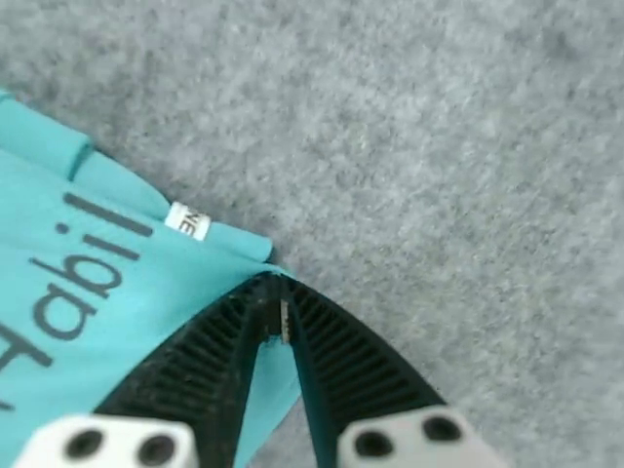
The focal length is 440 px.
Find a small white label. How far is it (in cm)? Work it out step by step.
Position in the image: (187, 220)
Edges: (169, 212), (208, 230)
Apparent size = √((208 − 169)² + (230 − 212)²) = 43 px
True size ≈ 1.1 cm
Distance = focal length × true size ÷ apparent size = 440 × 1.1 ÷ 43 = 11.3 cm
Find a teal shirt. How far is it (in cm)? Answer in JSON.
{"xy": [89, 293], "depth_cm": 11.9}
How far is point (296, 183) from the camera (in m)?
0.124
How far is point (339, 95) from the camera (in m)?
0.120
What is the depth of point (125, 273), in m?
0.120
